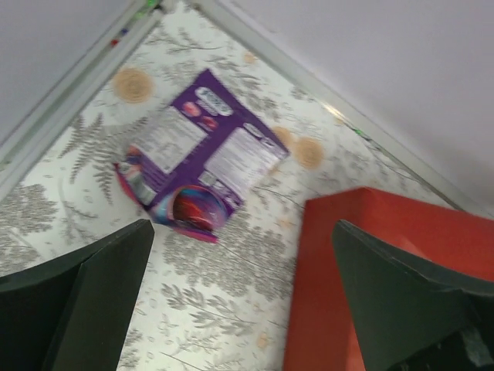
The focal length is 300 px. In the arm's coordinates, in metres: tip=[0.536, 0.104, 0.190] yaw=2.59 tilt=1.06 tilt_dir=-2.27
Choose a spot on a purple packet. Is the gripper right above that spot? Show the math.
Purple packet: at (201, 158)
Going straight down, the gripper lands at: (202, 233)
Offset right in the picture ≈ -0.004 m
Offset up in the picture ≈ 0.074 m
Picture right, in the arm's axes = (cos(yaw), sin(yaw)) = (cos(2.59), sin(2.59)) = (-0.852, 0.524)
Picture up, in the arm's axes = (-sin(yaw), cos(yaw)) = (-0.524, -0.852)
Move = offset right · picture right + offset up · picture up = -0.004 · (-0.852, 0.524) + 0.074 · (-0.524, -0.852) = (-0.035, -0.065) m
Target = tip + move = (0.536, 0.104) + (-0.035, -0.065) = (0.501, 0.039) m
Length of the move = √((-0.035)² + (-0.065)²) = 0.074 m
Lined up (within 0.02 m)? 0.074 ≥ 0.02, so no
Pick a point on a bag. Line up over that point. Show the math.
Bag: at (387, 263)
Going straight down, the gripper lands at: (202, 233)
Offset right in the picture ≈ 0.032 m
Offset up in the picture ≈ -0.013 m
Picture right, in the arm's axes = (cos(yaw), sin(yaw)) = (cos(2.59), sin(2.59)) = (-0.852, 0.524)
Picture up, in the arm's axes = (-sin(yaw), cos(yaw)) = (-0.524, -0.852)
Move = offset right · picture right + offset up · picture up = 0.032 · (-0.852, 0.524) + (-0.013) · (-0.524, -0.852) = (-0.020, 0.028) m
Target = tip + move = (0.536, 0.104) + (-0.020, 0.028) = (0.516, 0.132) m
Length of the move = √((-0.020)² + 0.028²) = 0.034 m
Lined up already (within 0.02 m)? 0.034 ≥ 0.02, so no
